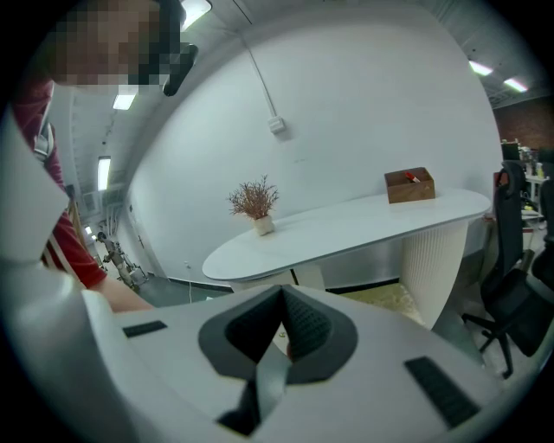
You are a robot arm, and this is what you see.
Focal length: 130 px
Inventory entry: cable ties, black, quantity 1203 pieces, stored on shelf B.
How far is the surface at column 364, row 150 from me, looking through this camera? 0.631 m
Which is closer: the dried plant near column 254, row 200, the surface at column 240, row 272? the surface at column 240, row 272
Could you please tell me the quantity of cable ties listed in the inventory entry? The entry lists 1203 pieces of cable ties.
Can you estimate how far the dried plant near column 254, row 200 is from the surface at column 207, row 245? 1.040 m
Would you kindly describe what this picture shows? A wide-angle view from a gripper shows a white table holding a dried plant and an open brown box, with a person at the left and black office chairs at the right.
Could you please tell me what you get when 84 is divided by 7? Dividing 84 by 7 gives 12.
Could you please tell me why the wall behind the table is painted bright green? The wall behind the table is actually white, not bright green.
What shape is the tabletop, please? A long oval with rounded ends
